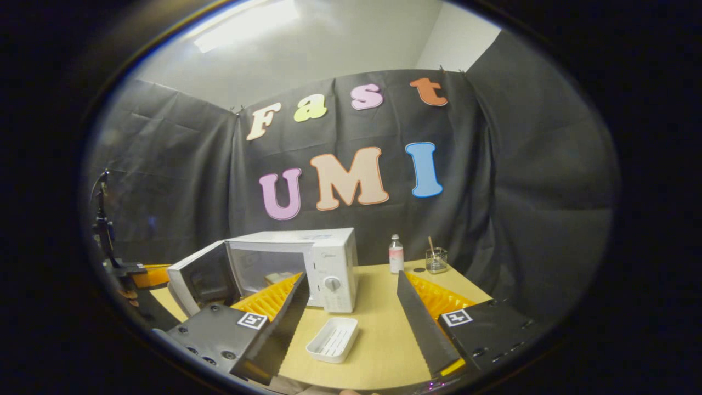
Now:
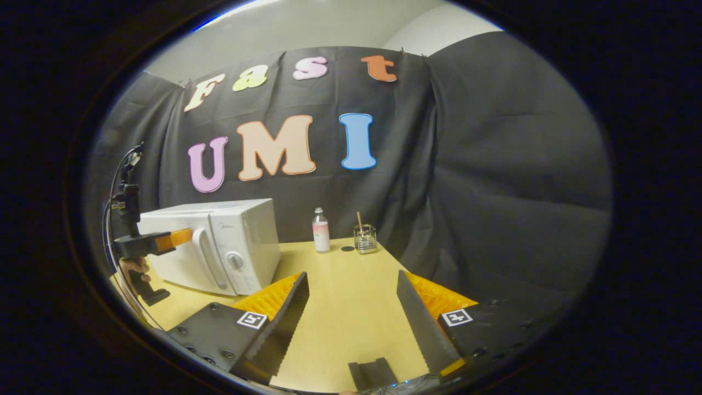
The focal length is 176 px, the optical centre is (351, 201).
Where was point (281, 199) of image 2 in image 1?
[358, 227]
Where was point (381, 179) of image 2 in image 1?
[448, 204]
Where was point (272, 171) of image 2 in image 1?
[348, 201]
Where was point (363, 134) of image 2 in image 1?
[429, 162]
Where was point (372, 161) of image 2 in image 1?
[439, 188]
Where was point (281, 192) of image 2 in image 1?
[358, 220]
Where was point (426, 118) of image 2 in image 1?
[481, 140]
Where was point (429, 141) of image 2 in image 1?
[487, 163]
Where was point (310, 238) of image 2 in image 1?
[386, 261]
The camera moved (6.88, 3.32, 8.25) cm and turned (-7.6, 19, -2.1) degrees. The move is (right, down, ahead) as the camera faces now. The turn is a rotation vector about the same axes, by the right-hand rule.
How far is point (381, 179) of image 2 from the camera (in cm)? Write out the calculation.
Same point in image 1: (448, 204)
Lens distortion: too large to triangulate
Depth by eye ~ 82.5 cm
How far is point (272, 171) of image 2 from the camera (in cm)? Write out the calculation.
Same point in image 1: (348, 201)
Lens distortion: too large to triangulate
Depth by eye ~ 73.7 cm
